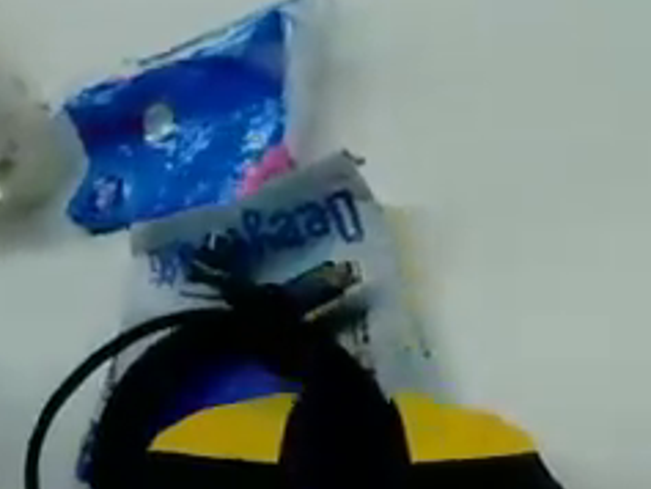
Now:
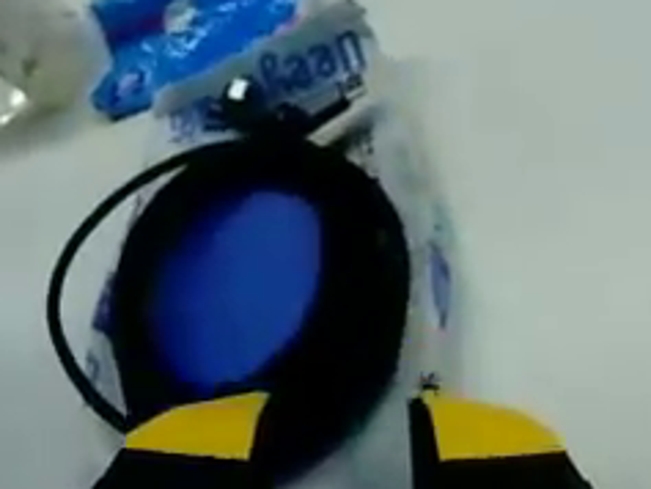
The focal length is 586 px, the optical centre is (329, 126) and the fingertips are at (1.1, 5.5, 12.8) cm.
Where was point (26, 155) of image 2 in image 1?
[8, 253]
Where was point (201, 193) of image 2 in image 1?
[181, 364]
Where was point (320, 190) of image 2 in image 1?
[312, 376]
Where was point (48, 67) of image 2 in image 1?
[24, 165]
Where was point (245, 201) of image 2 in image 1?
[236, 369]
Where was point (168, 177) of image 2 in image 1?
[147, 343]
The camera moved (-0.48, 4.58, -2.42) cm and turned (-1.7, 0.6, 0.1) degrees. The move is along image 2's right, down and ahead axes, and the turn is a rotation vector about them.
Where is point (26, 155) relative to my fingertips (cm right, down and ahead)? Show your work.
Same point in image 1: (8, 253)
Lens distortion: too large to triangulate
Estimated depth ≈ 30.9 cm
Right of the camera ≈ -17.7 cm
Down from the camera ≈ 1.6 cm
Offset = (right, down, depth) - fingertips = (-17.7, 1.6, 30.9) - (1.1, 5.5, 12.8) = (-18.8, -3.9, 18.1) cm
Between the fingers? no
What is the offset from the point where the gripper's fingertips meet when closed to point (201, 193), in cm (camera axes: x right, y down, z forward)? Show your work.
Same point in image 1: (181, 364)
Lens distortion: too large to triangulate
Estimated depth ≈ 19.3 cm
Right of the camera = (x - centre x) × depth / focal length = (201 - 329) × 19.3 / 586 = -4.2 cm
Down from the camera = (y - centre y) × depth / focal length = (193 - 126) × 19.3 / 586 = 2.2 cm
Offset = (right, down, depth) - fingertips = (-4.2, 2.2, 19.3) - (1.1, 5.5, 12.8) = (-5.3, -3.3, 6.5) cm
Between the fingers? no
